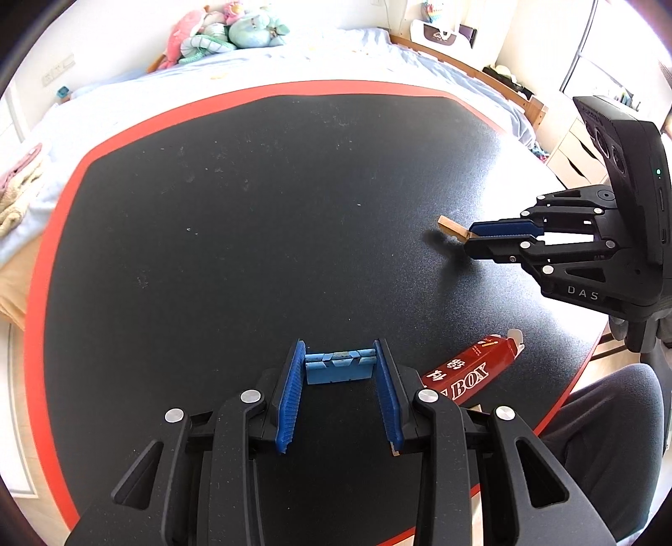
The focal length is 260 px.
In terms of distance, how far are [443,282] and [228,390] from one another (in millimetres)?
149

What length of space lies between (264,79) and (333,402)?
702mm

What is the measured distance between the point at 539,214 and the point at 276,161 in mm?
220

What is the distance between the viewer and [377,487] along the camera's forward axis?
0.10 m

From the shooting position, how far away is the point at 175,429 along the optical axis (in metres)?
0.06

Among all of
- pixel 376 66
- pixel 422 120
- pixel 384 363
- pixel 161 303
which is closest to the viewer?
pixel 384 363

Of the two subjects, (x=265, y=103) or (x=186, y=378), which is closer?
(x=186, y=378)

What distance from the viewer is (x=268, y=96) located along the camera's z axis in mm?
285

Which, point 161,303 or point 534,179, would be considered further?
point 534,179

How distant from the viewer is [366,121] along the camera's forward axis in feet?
0.87

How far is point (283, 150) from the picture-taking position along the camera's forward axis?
216 mm

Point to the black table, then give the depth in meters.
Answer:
[251,209], 0.177 meters

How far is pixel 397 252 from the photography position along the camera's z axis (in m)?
0.17

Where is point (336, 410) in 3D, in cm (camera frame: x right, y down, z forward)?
(-0.2, 6.4, 12.1)

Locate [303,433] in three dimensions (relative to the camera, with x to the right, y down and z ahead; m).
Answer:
(-0.018, 0.074, 0.113)

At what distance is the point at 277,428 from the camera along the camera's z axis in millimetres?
67

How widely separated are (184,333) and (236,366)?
0.126ft

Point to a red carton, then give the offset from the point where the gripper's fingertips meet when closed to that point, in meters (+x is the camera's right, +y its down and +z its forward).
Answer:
(470, 371), offset (0.071, 0.012, -0.009)

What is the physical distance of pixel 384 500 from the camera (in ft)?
0.32
